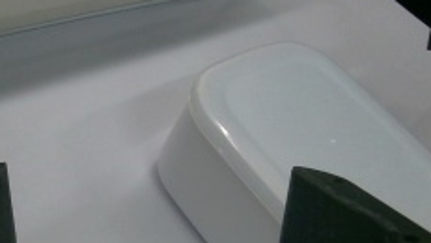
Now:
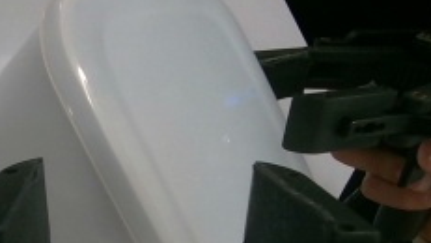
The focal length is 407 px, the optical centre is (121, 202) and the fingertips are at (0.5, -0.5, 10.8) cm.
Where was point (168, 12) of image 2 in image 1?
[273, 68]
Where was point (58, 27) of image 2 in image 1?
[199, 99]
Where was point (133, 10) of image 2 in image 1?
[247, 75]
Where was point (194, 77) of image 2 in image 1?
[301, 105]
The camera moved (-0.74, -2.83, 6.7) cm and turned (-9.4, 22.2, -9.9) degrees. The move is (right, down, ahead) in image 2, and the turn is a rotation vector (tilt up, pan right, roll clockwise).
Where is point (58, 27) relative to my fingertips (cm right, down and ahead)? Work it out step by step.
In image 1: (199, 99)
Lens distortion: small
With the camera's turn undone = (199, 99) rotated by (9.4, -22.2, 9.9) degrees = (63, 27)
Parallax in x = 63 − 58 = 5 px, too small to triangulate
Estimated depth ≈ 10.0 cm
Right of the camera = (x − centre x) × depth / focal length = (58 − 121) × 10.0 / 407 = -1.5 cm
Down from the camera = (y − centre y) × depth / focal length = (27 − 202) × 10.0 / 407 = -4.3 cm
From the fingertips = (right, down, depth) − fingertips = (-1.5, -4.3, 10.0) − (0.5, -0.5, 10.8) = (-2.0, -3.8, -0.8) cm
Would closing now pinch that exact spot? no
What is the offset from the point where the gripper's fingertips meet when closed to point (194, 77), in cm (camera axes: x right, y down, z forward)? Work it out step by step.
In image 1: (301, 105)
Lens distortion: small
With the camera's turn undone = (301, 105) rotated by (9.4, -22.2, 9.9) degrees = (156, 62)
Parallax in x = 156 − 194 = -38 px
Pixels from centre = 156 − 121 = 35 px
Depth = (focal length × move right − pixels from centre × move ahead) / parallax = (407 × (-0.74) − 35 × 6.7) / (-38) = (-301.18 − 234.5) / (-38) = -535.68 / (-38) = 14.1 cm
Right of the camera = (x − centre x) × depth / focal length = (194 − 121) × 14.1 / 407 = 2.5 cm
Down from the camera = (y − centre y) × depth / focal length = (77 − 202) × 14.1 / 407 = -4.3 cm
From the fingertips = (right, down, depth) − fingertips = (2.5, -4.3, 14.1) − (0.5, -0.5, 10.8) = (2.0, -3.8, 3.3) cm
Would closing now pinch that exact spot? no
